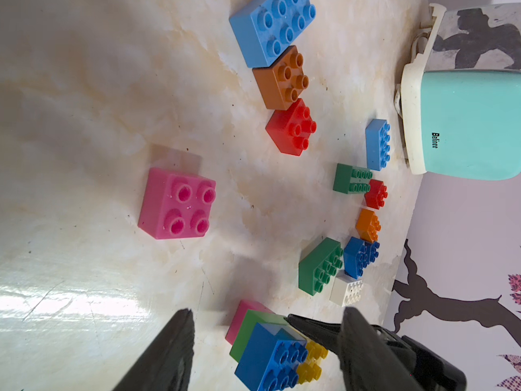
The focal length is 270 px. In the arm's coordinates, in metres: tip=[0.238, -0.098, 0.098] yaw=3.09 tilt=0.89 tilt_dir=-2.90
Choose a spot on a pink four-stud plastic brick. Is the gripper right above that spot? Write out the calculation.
Pink four-stud plastic brick: pixel (175, 204)
Spot straight below the gripper: (146, 246)
Offset right in the image ≈ 0.008 m
Offset up in the image ≈ 0.025 m
Image right, in the arm's axes = (cos(yaw), sin(yaw)) = (cos(3.09), sin(3.09)) = (-0.999, 0.052)
Image up, in the arm's axes = (-sin(yaw), cos(yaw)) = (-0.052, -0.999)
Move = offset right * image right + offset up * image up = 0.008 * (-0.999, 0.052) + 0.025 * (-0.052, -0.999) = (-0.009, -0.025) m
New position = tip + move = (0.238, -0.098) + (-0.009, -0.025) = (0.229, -0.123) m
Length of the move = sqrt((-0.009)^2 + (-0.025)^2) = 0.027 m
Lined up (within 0.02 m)? 0.027 >= 0.02, so no
